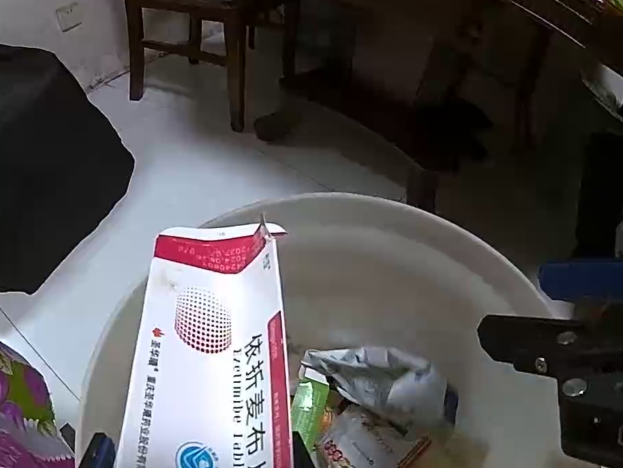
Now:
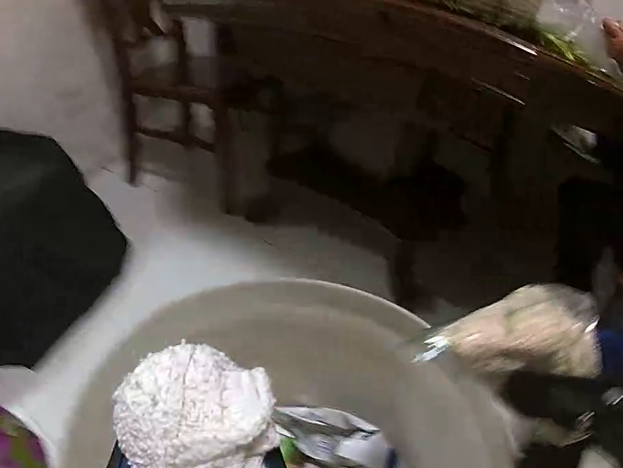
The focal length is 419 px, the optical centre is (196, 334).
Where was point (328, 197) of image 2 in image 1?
[348, 118]
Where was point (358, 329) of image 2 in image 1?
[434, 263]
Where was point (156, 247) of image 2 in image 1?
[162, 165]
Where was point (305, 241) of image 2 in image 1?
[321, 163]
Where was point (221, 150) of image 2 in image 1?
[233, 65]
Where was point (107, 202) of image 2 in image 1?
[110, 117]
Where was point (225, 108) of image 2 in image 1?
[238, 23]
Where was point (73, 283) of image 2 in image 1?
[74, 201]
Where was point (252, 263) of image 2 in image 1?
[267, 182]
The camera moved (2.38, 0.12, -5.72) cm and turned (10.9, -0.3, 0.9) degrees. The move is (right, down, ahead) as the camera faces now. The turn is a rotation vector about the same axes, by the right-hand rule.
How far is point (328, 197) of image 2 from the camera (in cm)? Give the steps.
Same point in image 1: (348, 118)
Lens distortion: too large to triangulate
Depth: about 100.3 cm
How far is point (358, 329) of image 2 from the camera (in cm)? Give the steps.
Same point in image 1: (434, 263)
Lens distortion: too large to triangulate
Depth: about 25.6 cm
